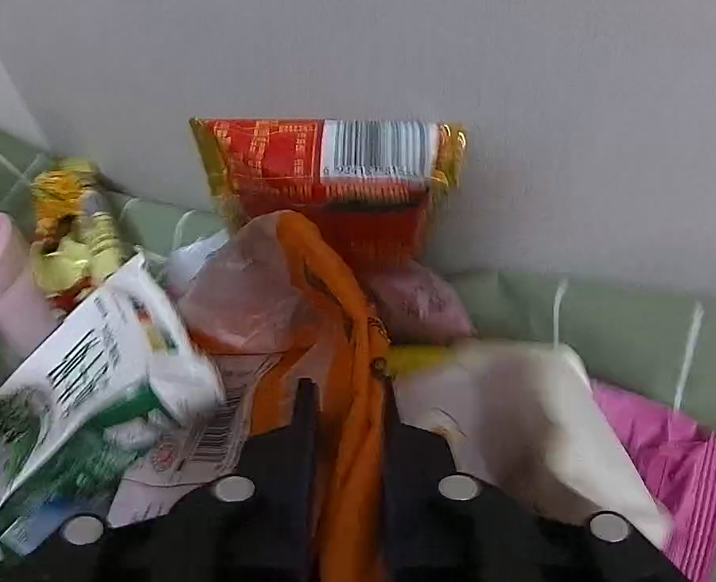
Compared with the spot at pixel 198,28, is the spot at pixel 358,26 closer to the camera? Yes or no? yes
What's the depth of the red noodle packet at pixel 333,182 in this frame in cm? ~12.9 cm
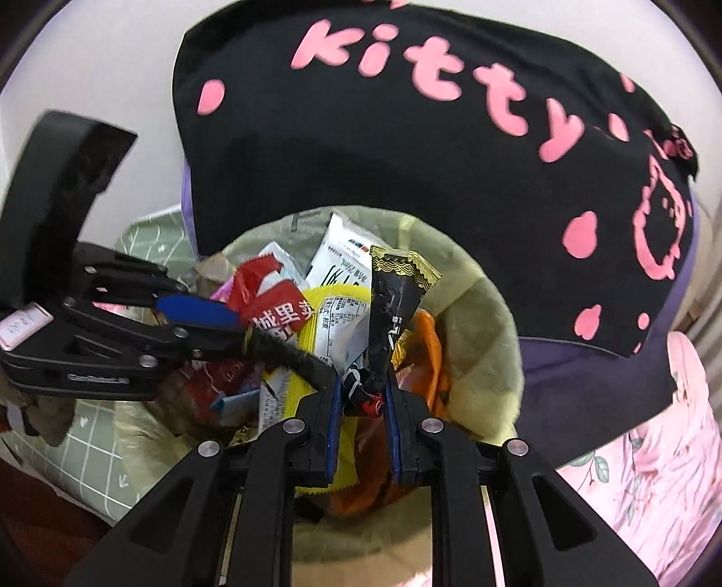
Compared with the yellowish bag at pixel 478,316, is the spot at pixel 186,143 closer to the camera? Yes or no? no
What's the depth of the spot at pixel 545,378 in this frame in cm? ~38.1 cm
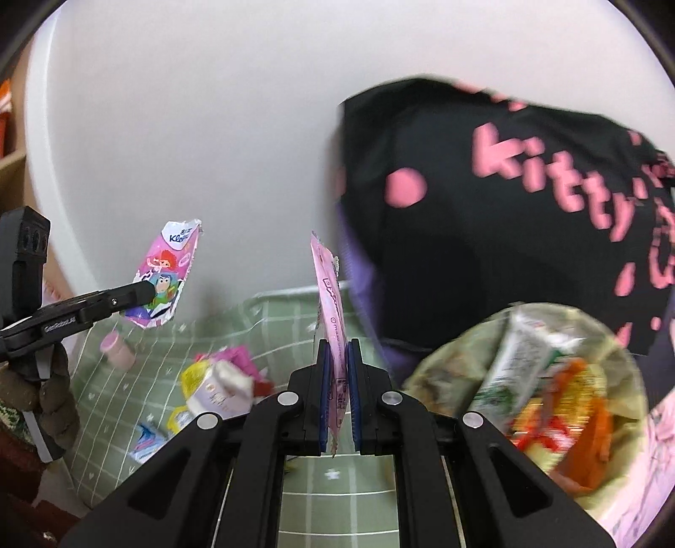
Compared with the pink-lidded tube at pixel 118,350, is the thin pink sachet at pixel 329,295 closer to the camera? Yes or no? yes
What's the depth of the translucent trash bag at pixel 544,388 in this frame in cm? ~15.2 cm
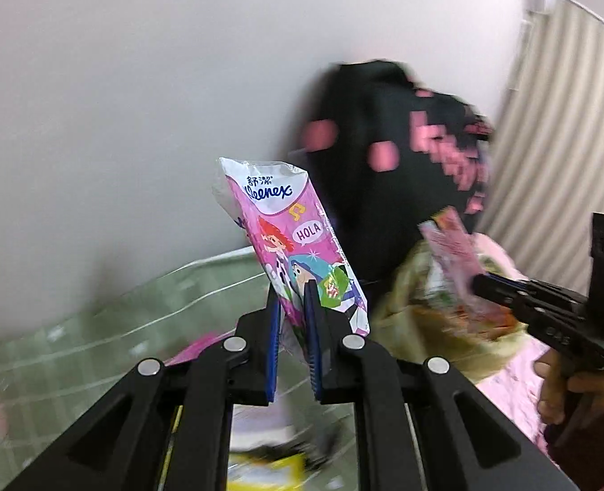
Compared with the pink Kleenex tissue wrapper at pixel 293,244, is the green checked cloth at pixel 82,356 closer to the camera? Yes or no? no
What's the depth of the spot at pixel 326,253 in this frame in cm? ~13.4 cm
